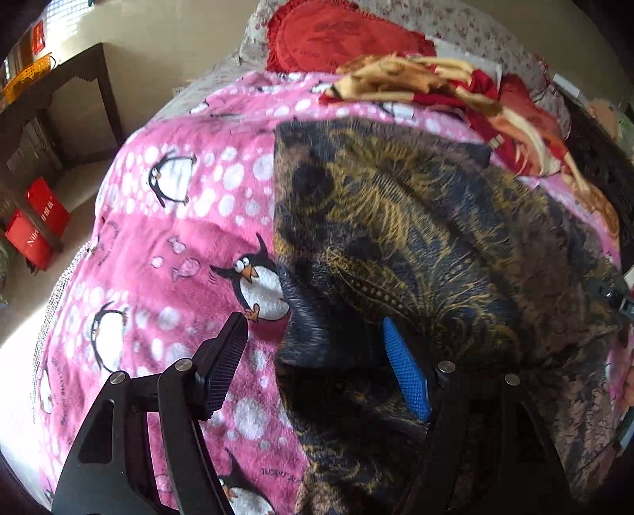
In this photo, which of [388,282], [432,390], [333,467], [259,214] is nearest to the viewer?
[432,390]

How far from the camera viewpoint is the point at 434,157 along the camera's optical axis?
13.8 centimetres

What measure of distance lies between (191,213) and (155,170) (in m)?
0.067

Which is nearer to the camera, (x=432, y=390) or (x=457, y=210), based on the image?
(x=432, y=390)

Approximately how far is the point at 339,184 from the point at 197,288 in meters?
0.103

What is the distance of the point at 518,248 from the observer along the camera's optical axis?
0.423 ft

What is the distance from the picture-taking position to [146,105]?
32.66 inches

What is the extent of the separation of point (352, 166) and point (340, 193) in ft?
0.059

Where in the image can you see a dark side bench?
(69, 71)

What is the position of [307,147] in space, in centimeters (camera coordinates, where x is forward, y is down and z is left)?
(13.6, -6.7, 0.4)

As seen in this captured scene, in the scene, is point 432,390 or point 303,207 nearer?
point 432,390

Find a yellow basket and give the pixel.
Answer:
(28, 75)

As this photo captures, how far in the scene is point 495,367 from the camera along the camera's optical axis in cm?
10.9

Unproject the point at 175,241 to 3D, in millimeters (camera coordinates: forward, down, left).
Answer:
(152, -12, 97)

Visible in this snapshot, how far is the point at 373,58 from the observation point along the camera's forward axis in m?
0.341

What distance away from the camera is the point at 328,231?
0.130 m

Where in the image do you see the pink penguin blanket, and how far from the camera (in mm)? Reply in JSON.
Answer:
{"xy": [178, 246], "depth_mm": 148}

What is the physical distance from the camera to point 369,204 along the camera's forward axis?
0.433ft

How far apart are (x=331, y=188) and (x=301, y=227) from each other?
1.14 inches

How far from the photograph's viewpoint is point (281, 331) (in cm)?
13.1
